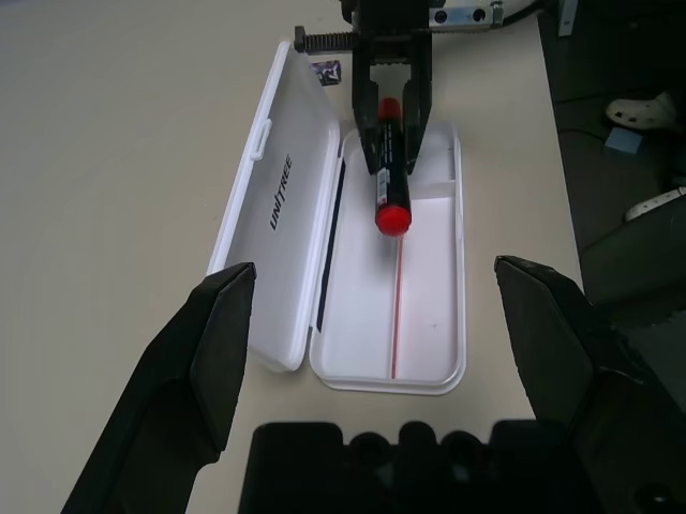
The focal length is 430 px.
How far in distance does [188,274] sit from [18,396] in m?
0.142

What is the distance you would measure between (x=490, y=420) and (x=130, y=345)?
23.7 cm

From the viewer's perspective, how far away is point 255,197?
0.223 meters

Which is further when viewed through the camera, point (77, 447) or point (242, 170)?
point (77, 447)

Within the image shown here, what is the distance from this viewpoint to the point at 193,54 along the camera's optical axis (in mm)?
489

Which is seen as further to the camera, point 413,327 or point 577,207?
point 577,207

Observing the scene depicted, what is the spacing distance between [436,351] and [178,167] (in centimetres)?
28.3

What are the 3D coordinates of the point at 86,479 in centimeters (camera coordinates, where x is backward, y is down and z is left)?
(-6.2, 3.3, 3.8)

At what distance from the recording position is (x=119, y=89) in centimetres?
48.8

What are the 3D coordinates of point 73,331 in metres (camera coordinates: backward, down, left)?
(-0.312, 0.057, 0.199)

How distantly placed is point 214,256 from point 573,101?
4.530 ft

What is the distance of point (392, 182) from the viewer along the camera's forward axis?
24.2 cm

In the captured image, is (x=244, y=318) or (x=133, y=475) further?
(x=244, y=318)

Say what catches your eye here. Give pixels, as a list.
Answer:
- tiny grey-black block (324,72)

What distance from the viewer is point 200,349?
0.281ft

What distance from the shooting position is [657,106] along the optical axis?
3.536 feet

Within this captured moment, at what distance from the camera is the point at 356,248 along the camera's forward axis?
0.286 metres

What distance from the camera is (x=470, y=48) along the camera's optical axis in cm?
36.8
